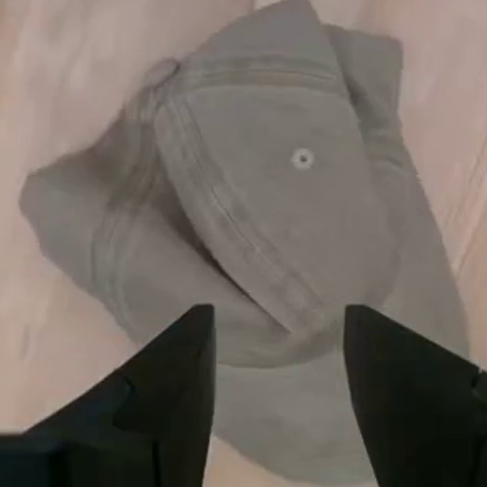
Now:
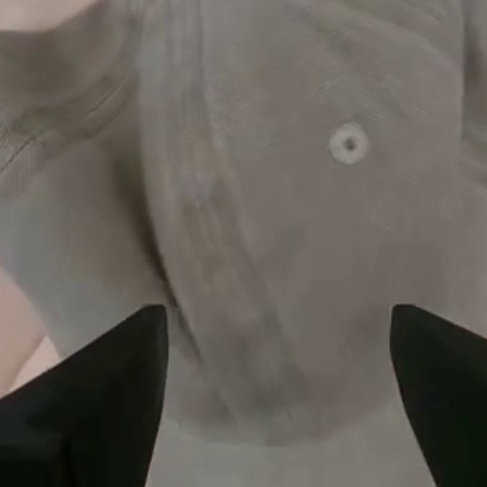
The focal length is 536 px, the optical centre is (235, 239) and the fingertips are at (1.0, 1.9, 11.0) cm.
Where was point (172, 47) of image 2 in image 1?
[179, 133]
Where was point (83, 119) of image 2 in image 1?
[137, 192]
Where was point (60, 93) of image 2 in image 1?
[117, 181]
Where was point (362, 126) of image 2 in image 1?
[306, 147]
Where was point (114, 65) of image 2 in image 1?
[140, 155]
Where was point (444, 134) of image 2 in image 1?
[353, 139]
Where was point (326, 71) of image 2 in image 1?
[276, 123]
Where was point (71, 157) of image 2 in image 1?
[143, 216]
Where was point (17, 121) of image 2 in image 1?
[110, 200]
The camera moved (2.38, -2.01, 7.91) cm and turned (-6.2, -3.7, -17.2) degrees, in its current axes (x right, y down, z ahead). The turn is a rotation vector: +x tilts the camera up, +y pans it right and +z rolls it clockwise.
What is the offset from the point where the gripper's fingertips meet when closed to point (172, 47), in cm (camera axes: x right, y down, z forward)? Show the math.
Same point in image 1: (179, 133)
Lens distortion: small
Without the rotation = (179, 133) rotated by (6.2, 3.7, 17.2) degrees = (256, 65)
Disparity in x = 256 - 172 = 84 px
Pixels from centre = 256 - 235 = 21 px
Depth = (focal length * move right - pixels from centre * move ahead) / disparity = (536 * 2.38 - 21 * 7.91) / 84 = (1275.68 - 166.11) / 84 = 1109.57 / 84 = 13.2 cm
Right of the camera = (x - centre x) * depth / focal length = (172 - 235) * 13.2 / 536 = -1.6 cm
Down from the camera = (y - centre y) * depth / focal length = (47 - 239) * 13.2 / 536 = -4.7 cm
From the fingertips = (right, down, depth) - fingertips = (-1.6, -4.7, 13.2) - (1.0, 1.9, 11.0) = (-2.6, -6.6, 2.2) cm
Would closing now pinch that exact spot? no
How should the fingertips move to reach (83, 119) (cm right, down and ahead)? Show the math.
Same point in image 1: (137, 192)
Lens distortion: small
Without the rotation = (137, 192) rotated by (6.2, 3.7, 17.2) degrees = (198, 112)
Disparity in x = 198 - 83 = 115 px
Pixels from centre = 198 - 235 = -37 px
Depth = (focal length * move right - pixels from centre * move ahead) / disparity = (536 * 2.38 - (-37) * 7.91) / 115 = (1275.68 - (-292.67)) / 115 = 1568.35 / 115 = 13.6 cm
Right of the camera = (x - centre x) * depth / focal length = (83 - 235) * 13.6 / 536 = -3.9 cm
Down from the camera = (y - centre y) * depth / focal length = (119 - 239) * 13.6 / 536 = -3.0 cm
From the fingertips = (right, down, depth) - fingertips = (-3.9, -3.0, 13.6) - (1.0, 1.9, 11.0) = (-4.9, -4.9, 2.6) cm
Would closing now pinch that exact spot? no
